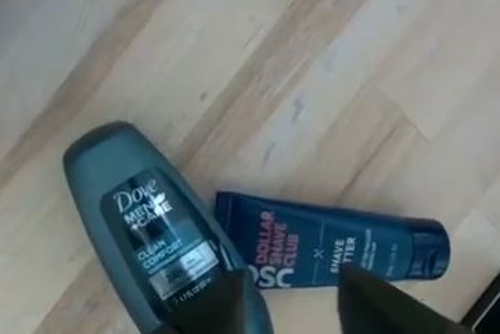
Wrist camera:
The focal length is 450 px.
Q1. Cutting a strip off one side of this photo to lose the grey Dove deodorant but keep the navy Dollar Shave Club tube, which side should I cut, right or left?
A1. left

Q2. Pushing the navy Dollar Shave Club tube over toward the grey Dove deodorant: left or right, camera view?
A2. left

